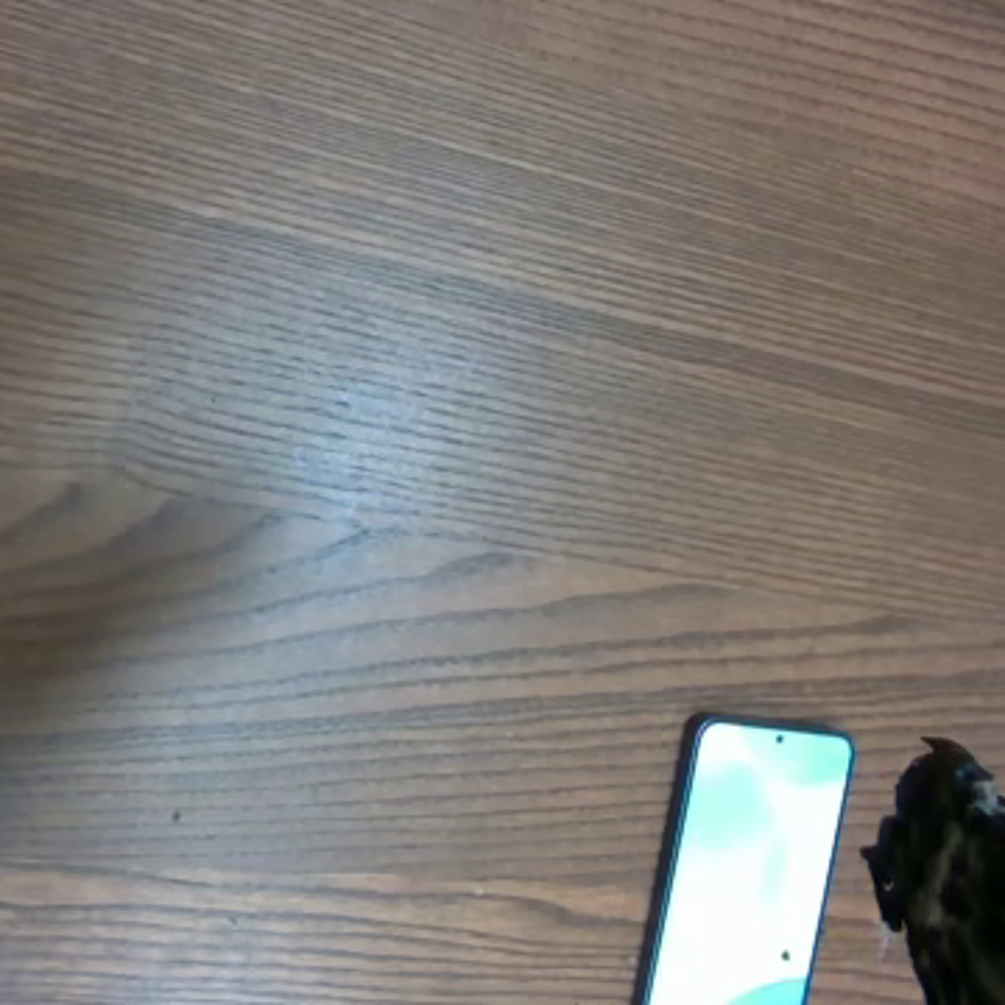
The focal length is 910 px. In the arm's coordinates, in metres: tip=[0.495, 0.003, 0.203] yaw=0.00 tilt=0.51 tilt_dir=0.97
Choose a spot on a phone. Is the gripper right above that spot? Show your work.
Phone: pixel (763, 769)
Where the gripper would land: (197, 582)
Offset right in the image ≈ 0.215 m
Offset up in the image ≈ -0.078 m
Image right, in the arm's axes = (cos(yaw), sin(yaw)) = (cos(0.00), sin(0.00)) = (1.000, 0.000)
Image up, in the arm's axes = (-sin(yaw), cos(yaw)) = (0.000, 1.000)
Move = offset right · image right + offset up · image up = 0.215 · (1.000, 0.000) + (-0.078) · (0.000, 1.000) = (0.215, -0.078) m
Target = tip + move = (0.495, 0.003) + (0.215, -0.078) = (0.710, -0.075) m
Distance to move = √(0.215² + (-0.078)²) = 0.229 m
Lined up (within 0.02 m)? 0.229 ≥ 0.02, so no
